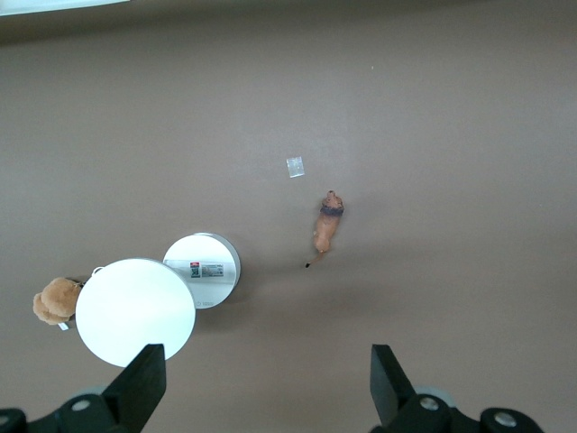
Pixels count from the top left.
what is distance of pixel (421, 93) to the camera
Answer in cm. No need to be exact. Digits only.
54
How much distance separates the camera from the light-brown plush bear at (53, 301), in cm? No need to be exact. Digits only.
55
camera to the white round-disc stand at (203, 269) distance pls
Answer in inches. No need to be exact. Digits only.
21
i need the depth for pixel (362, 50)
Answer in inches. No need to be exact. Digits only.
21
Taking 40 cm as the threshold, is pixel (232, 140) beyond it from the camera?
yes
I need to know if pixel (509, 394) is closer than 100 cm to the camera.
yes
